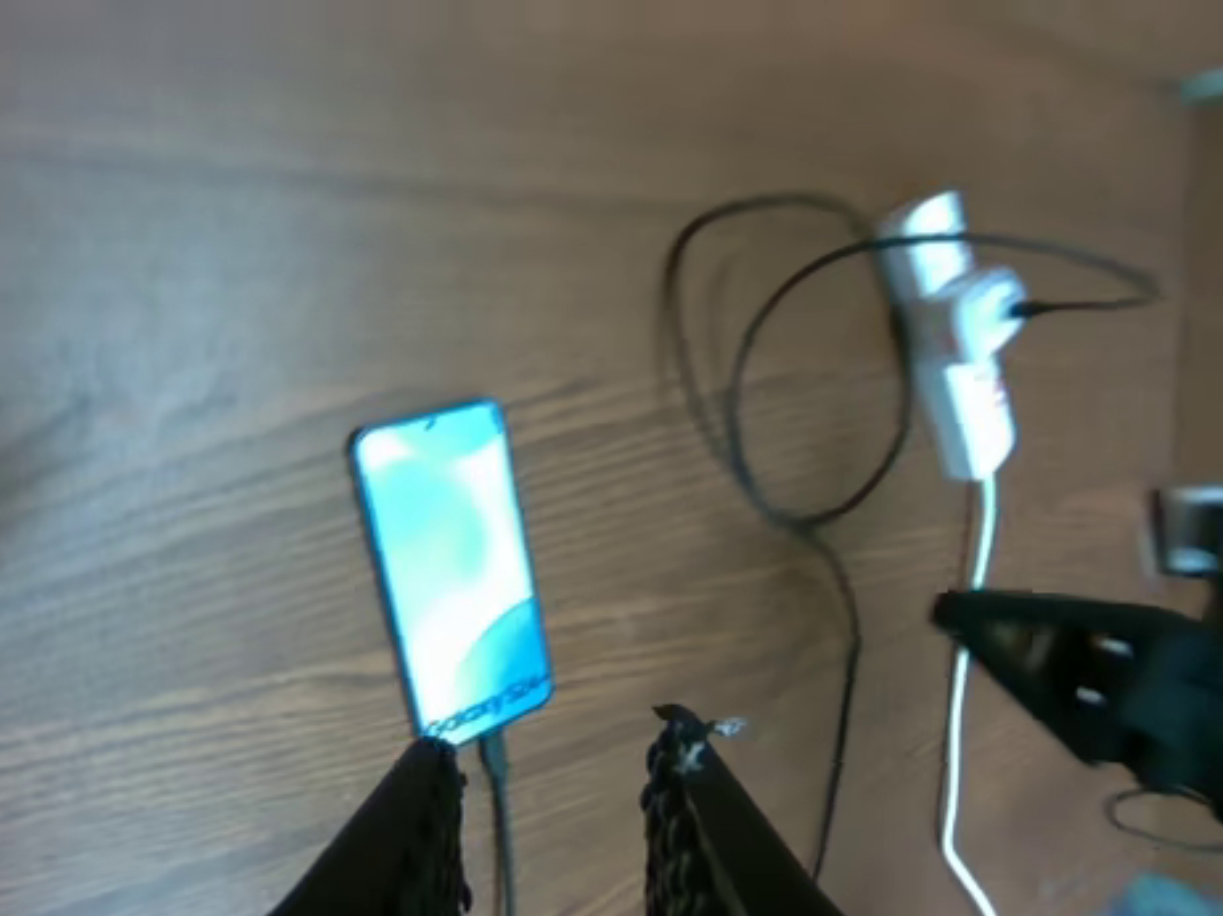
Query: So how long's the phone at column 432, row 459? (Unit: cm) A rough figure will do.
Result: 15 cm
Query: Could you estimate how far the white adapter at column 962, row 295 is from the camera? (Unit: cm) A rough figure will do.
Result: 55 cm
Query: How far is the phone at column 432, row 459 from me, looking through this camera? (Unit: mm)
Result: 388 mm
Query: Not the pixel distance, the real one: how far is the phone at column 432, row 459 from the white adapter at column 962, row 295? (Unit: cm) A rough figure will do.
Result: 38 cm
